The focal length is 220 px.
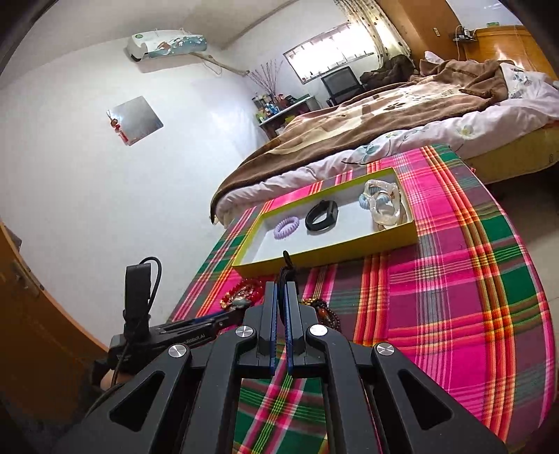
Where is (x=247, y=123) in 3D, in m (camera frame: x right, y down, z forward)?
(-0.371, -1.377, 2.397)

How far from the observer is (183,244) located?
1.520 meters

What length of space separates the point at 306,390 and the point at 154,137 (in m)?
1.858

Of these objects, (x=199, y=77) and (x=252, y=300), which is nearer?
(x=252, y=300)

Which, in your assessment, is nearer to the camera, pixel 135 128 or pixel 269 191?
pixel 269 191

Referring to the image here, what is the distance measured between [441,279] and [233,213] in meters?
0.935

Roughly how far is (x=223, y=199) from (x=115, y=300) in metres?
0.957

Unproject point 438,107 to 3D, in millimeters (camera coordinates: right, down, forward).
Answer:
(685, -541, 600)

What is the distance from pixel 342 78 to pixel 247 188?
7.510ft

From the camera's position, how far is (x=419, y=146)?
1.709ft

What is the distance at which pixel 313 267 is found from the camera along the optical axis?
292 mm

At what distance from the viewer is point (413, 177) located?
12.06 inches

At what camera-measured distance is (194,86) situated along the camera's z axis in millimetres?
1792

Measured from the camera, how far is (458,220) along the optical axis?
7.63 inches

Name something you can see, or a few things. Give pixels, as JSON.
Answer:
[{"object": "black cord", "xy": [287, 260]}]

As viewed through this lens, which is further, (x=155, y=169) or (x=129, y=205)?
(x=155, y=169)

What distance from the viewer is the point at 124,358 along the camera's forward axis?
5.39 inches

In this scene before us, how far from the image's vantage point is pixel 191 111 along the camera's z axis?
174.1 centimetres
